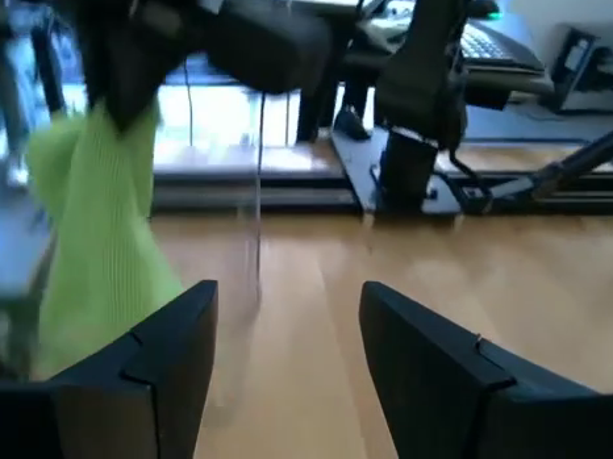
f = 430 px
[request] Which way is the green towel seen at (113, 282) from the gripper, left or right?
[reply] Left.
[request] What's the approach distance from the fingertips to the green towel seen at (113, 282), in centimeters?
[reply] Roughly 12.1 centimeters.
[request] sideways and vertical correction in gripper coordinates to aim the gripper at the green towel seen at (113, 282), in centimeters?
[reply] 9.0 centimeters to the left, then 5.8 centimeters down.
